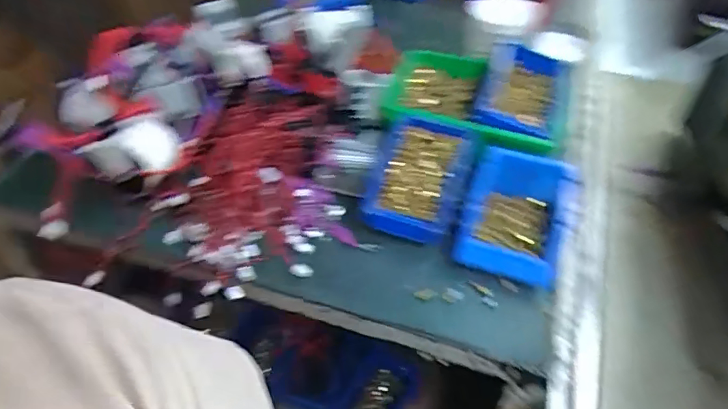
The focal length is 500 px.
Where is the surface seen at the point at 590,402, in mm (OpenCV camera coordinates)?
(228, 198, 501)

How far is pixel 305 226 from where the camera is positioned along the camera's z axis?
2.070 feet

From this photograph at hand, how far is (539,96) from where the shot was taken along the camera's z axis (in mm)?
722

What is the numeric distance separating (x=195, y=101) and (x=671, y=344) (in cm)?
69.2

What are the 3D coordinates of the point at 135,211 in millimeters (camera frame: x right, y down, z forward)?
(-292, 9, 637)

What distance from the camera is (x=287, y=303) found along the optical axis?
0.578m

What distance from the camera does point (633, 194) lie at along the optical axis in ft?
2.274

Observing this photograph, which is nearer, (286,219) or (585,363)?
(585,363)

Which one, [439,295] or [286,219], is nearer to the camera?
[439,295]

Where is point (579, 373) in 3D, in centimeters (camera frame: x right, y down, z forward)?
(22.5, 17.6, 52.1)

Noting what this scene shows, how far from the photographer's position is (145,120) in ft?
2.222

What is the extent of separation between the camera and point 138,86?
73.8cm

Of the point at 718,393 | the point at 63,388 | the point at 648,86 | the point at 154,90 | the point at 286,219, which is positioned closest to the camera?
the point at 63,388

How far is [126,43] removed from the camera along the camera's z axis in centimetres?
75.3

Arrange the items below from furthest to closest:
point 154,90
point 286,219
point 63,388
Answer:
point 154,90 → point 286,219 → point 63,388

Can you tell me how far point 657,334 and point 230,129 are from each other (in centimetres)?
60.9

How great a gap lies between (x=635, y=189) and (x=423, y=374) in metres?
0.460

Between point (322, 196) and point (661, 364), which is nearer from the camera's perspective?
point (661, 364)

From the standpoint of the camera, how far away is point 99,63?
70.6 cm

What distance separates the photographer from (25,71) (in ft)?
5.026

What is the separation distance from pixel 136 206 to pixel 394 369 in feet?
1.681

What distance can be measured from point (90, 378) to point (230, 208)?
42.7 centimetres

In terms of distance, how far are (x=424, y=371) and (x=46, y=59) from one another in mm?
1450
